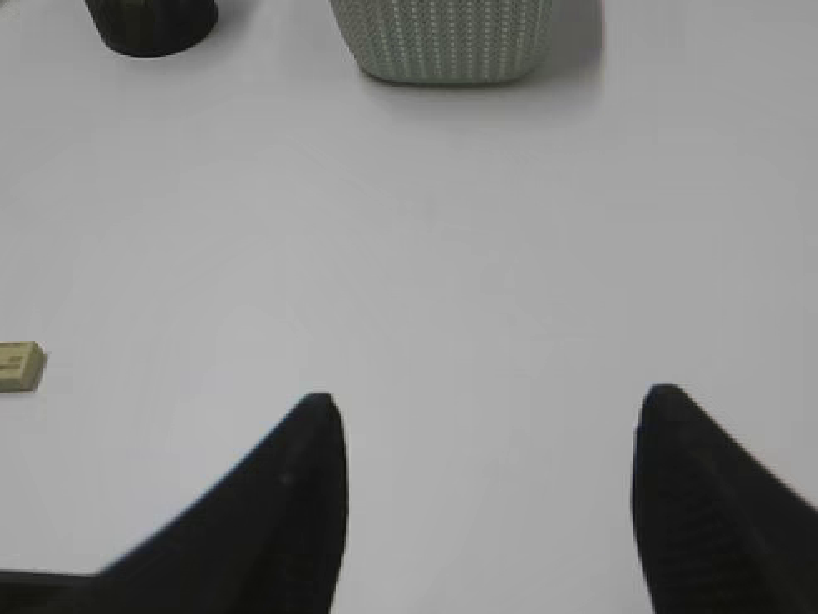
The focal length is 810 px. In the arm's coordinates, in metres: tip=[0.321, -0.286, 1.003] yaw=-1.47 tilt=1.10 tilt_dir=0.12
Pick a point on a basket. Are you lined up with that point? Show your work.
Basket: pixel (416, 32)
Spot straight below the gripper: below the picture
Error right in the picture ≈ -0.044 m
Error up in the picture ≈ 0.350 m
Picture right, in the arm's axes = (cos(yaw), sin(yaw)) = (cos(-1.47), sin(-1.47)) = (0.101, -0.995)
Picture up, in the arm's axes = (-sin(yaw), cos(yaw)) = (0.995, 0.101)
Move = error right * picture right + error up * picture up = -0.044 * (0.101, -0.995) + 0.350 * (0.995, 0.101) = (0.344, 0.079) m
New position = tip + move = (0.321, -0.286) + (0.344, 0.079) = (0.665, -0.207) m
Distance to move = sqrt(0.344^2 + 0.079^2) = 0.353 m
Lined up (within 0.02 m)? 0.353 >= 0.02, so no
